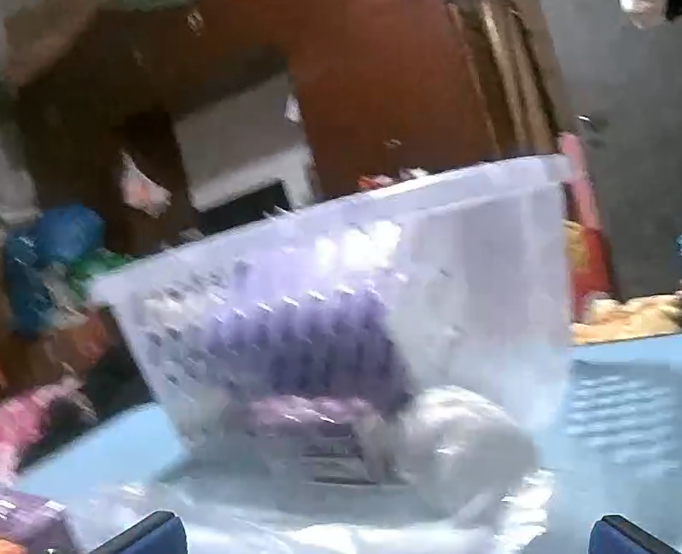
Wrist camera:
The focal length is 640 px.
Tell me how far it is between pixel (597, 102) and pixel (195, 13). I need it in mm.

My estimate is 1936 mm.

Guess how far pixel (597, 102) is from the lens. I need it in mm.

Maybe 2524 mm.

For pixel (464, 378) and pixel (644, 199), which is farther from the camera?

It's pixel (644, 199).

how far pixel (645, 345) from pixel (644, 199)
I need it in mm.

It comes to 2427 mm.

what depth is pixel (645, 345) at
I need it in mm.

Estimated at 380 mm.

